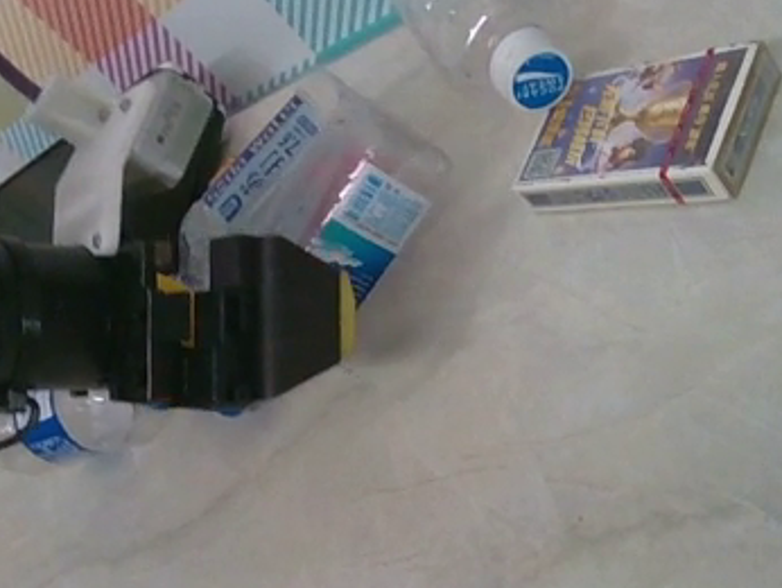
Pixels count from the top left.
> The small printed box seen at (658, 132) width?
87 millimetres
